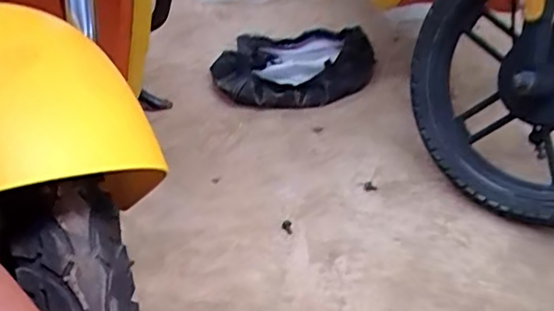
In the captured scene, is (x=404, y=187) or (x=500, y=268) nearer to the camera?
(x=500, y=268)

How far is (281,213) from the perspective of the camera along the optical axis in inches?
32.93

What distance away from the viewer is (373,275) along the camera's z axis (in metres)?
0.729

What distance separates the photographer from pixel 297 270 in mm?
743

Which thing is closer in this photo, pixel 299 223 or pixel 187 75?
pixel 299 223

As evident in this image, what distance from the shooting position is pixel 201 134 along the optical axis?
106.9 centimetres

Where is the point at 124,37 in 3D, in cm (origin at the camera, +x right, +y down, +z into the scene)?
(-15.5, -12.0, 57.9)

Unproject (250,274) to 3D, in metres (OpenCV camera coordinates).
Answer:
(-0.034, 0.156, 0.742)

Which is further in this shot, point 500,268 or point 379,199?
point 379,199

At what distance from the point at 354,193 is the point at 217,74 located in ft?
1.467

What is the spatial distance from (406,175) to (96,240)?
636 mm

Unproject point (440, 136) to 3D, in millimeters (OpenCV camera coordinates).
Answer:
(241, -28, 836)

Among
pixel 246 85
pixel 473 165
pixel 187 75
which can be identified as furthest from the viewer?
pixel 187 75

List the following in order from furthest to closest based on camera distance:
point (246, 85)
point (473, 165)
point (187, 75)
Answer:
point (187, 75) → point (246, 85) → point (473, 165)

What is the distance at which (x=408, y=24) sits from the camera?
1.155 metres

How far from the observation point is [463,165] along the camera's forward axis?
809 mm

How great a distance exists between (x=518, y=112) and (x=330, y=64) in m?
0.461

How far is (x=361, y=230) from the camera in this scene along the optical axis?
2.639 feet

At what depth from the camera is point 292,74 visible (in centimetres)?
120.7

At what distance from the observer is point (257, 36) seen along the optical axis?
51.35 inches

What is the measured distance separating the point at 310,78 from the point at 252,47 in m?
0.164

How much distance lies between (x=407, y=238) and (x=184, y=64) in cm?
70.4

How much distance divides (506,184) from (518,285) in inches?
5.71
